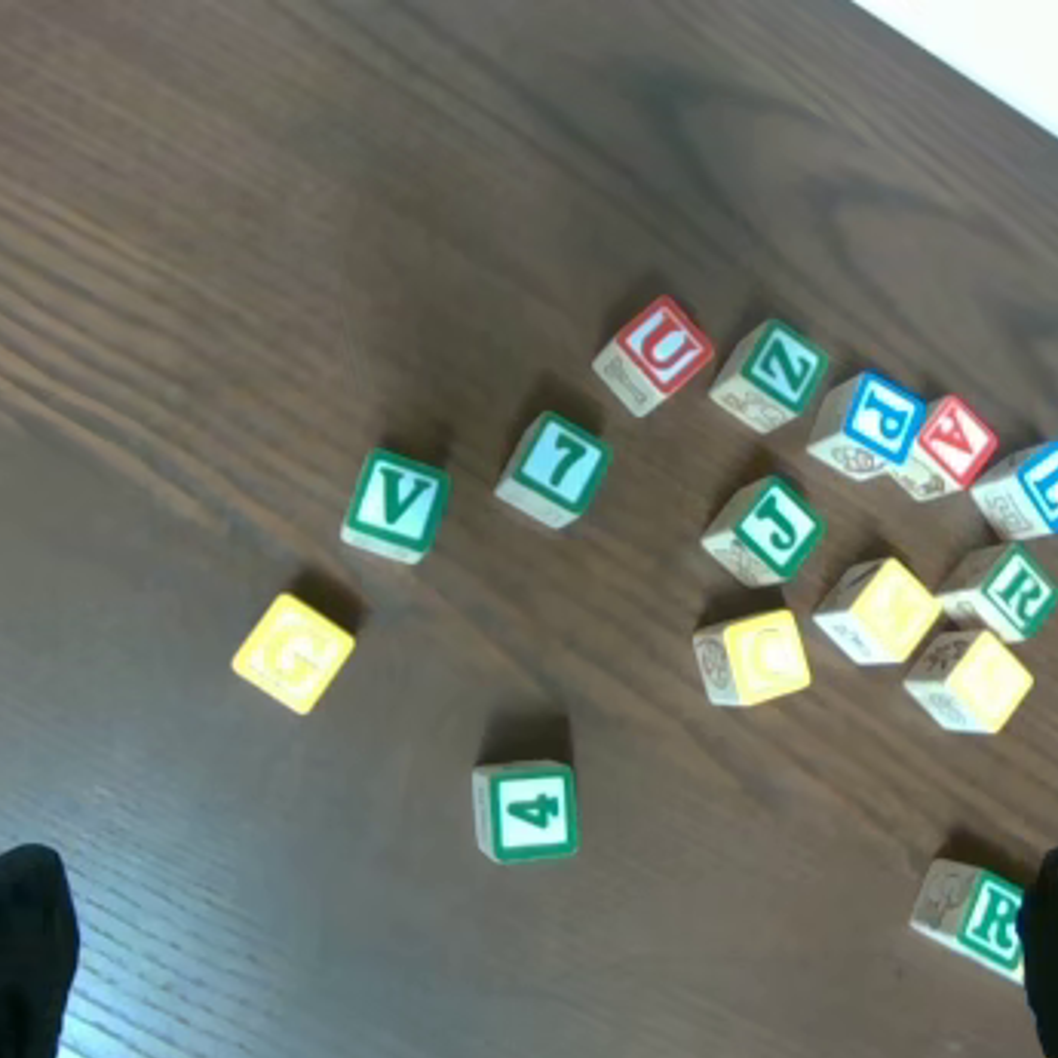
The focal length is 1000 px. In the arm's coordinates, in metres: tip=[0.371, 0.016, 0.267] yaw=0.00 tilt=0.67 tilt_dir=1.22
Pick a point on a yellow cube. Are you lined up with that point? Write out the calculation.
Yellow cube: pixel (295, 651)
Where the gripper would land if lowered straight down: (334, 765)
Offset right in the picture ≈ -0.016 m
Offset up in the picture ≈ 0.039 m
Picture right, in the arm's axes = (cos(yaw), sin(yaw)) = (cos(0.00), sin(0.00)) = (1.000, 0.000)
Picture up, in the arm's axes = (-sin(yaw), cos(yaw)) = (0.000, 1.000)
Move = offset right * picture right + offset up * picture up = -0.016 * (1.000, 0.000) + 0.039 * (0.000, 1.000) = (-0.016, 0.039) m
Target = tip + move = (0.371, 0.016) + (-0.016, 0.039) = (0.355, 0.055) m
Distance to move = sqrt((-0.016)^2 + 0.039^2) = 0.042 m
Lined up (within 0.02 m)? 0.042 >= 0.02, so no
